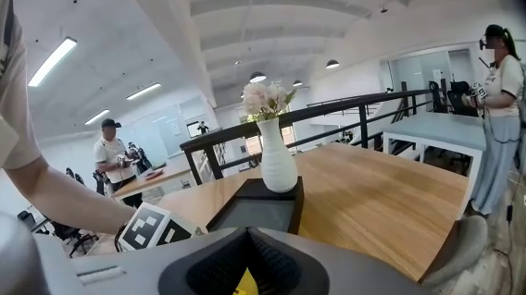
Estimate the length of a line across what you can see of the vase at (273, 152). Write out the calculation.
True size ≈ 19.7 cm
Opposite edges: (265, 120), (284, 191)
Size in pixels = √((284 - 265)² + (191 - 120)²) = 73 px
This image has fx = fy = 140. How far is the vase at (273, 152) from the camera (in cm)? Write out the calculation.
Distance from the camera = focal length · true size / size in pixels = 140 · 19.7 / 73 = 37.8 cm
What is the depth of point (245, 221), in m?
0.34
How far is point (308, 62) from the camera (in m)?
6.19
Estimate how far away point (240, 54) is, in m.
4.46
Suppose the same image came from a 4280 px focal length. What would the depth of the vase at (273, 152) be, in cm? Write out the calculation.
Distance from the camera = focal length · true size / size in pixels = 4280 · 19.7 / 73 = 1155.0 cm
